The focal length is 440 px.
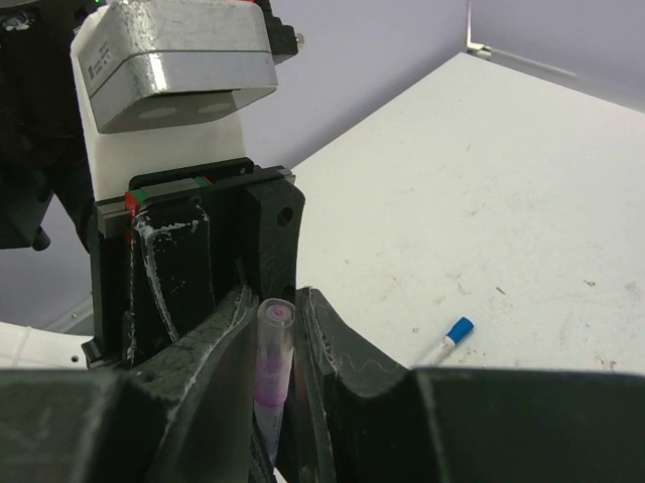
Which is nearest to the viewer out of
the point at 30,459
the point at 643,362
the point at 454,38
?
the point at 30,459

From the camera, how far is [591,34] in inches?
27.01

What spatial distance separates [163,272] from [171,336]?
0.086ft

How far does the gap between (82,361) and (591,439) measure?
439mm

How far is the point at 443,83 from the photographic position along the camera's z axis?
805 millimetres

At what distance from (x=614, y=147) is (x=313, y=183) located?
0.42m

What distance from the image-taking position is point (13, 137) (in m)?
0.17

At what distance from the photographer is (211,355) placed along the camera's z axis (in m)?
0.08

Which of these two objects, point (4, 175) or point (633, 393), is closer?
point (633, 393)

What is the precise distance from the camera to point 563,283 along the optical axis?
1.705 ft

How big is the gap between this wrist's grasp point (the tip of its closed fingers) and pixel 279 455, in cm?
7.0

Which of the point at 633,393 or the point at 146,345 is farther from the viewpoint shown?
the point at 146,345

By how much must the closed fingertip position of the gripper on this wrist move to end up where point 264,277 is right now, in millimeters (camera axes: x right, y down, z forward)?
(-5, -5, 10)

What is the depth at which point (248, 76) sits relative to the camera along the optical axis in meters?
0.11

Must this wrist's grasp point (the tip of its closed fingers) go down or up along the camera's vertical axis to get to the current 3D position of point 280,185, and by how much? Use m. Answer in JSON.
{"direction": "up", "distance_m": 0.038}

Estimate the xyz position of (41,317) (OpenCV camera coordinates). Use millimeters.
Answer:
(-449, 122, 659)

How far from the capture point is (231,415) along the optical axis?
0.248 feet

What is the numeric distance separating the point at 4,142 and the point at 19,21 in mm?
57

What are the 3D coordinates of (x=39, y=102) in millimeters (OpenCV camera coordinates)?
(-111, -55, 161)

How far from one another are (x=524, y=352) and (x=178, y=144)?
1.500 ft

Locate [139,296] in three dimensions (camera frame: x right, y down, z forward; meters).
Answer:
(-0.060, 0.018, 0.139)

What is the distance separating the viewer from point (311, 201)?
0.70 meters

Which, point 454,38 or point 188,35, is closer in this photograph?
point 188,35

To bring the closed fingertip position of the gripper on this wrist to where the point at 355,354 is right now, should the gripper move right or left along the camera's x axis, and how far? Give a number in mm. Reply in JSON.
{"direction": "right", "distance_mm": 23}

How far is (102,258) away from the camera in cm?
14.1

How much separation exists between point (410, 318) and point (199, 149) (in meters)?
0.44

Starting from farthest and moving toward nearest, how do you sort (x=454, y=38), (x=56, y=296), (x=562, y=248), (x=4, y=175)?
1. (x=454, y=38)
2. (x=56, y=296)
3. (x=562, y=248)
4. (x=4, y=175)
